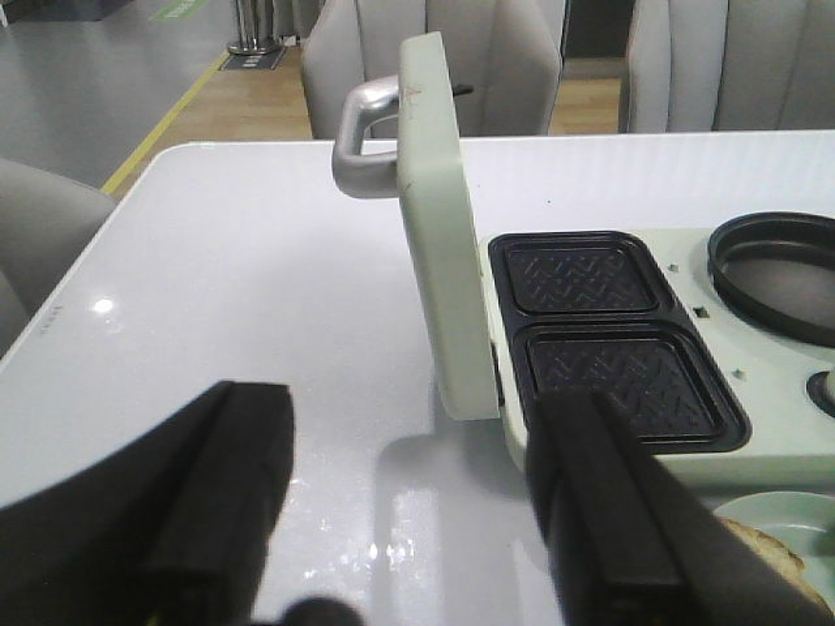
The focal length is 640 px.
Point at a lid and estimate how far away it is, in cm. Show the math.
Location: (431, 168)
Opposite edges: (407, 234), (471, 223)
Size in the image = √((471 - 407)² + (234 - 223)²) = 65 px
Physical size ≈ 3.0 cm
Distance from the camera = focal length × physical size / size in the image = 640 × 3.0 / 65 = 29.5 cm
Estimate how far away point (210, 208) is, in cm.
75.8
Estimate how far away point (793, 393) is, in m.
0.417
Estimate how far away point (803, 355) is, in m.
0.447
